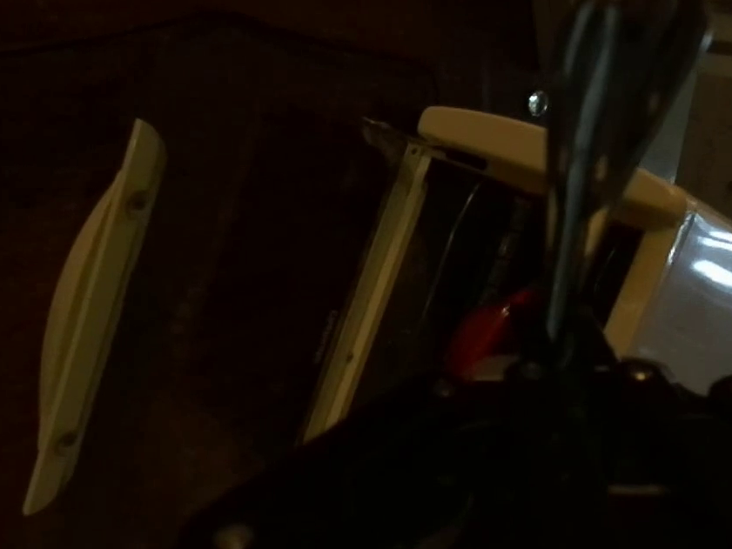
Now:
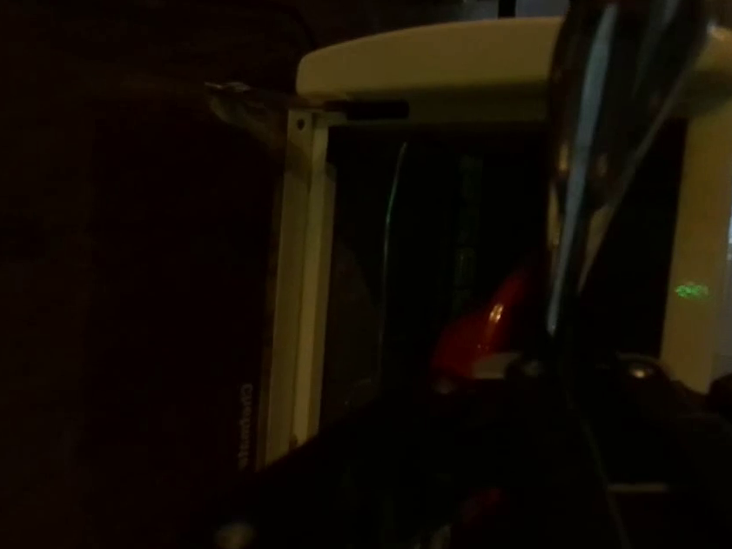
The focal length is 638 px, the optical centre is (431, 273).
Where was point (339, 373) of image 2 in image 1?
[391, 321]
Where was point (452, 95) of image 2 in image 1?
[515, 167]
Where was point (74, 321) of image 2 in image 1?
[247, 243]
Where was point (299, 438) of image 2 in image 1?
[356, 356]
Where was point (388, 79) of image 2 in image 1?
[479, 144]
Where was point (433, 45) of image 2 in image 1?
[513, 133]
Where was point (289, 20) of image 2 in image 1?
[425, 74]
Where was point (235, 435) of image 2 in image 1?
[315, 341]
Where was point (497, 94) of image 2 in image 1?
[543, 177]
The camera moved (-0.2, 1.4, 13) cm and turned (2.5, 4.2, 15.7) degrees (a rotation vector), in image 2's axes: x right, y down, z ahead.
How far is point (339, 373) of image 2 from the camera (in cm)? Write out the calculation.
Match in image 1: (391, 321)
Lens distortion: small
Corrected for the turn = (391, 321) rotated by (-2.5, -4.2, -15.7) degrees = (363, 365)
Shift in x = 363 - 339 = 24 px
Pixels from centre = 363 - 431 = -68 px
Depth = (focal length * move right - pixels from centre * move ahead) / shift = (638 * (-0.2) - (-68) * 13) / 24 = (-127.6 - (-884)) / 24 = 756.4 / 24 = 31.5 cm
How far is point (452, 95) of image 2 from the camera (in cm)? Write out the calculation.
Match in image 1: (515, 167)
Lens distortion: small
Corrected for the turn = (515, 167) rotated by (-2.5, -4.2, -15.7) degrees = (440, 183)
Shift in y = 183 - 95 = 88 px
Pixels from centre = 183 - 273 = -90 px
Depth = (focal length * move down - pixels from centre * move ahead) / shift = (638 * 1.4 - (-90) * 13) / 88 = (893.2 - (-1170)) / 88 = 2063.2 / 88 = 23.4 cm
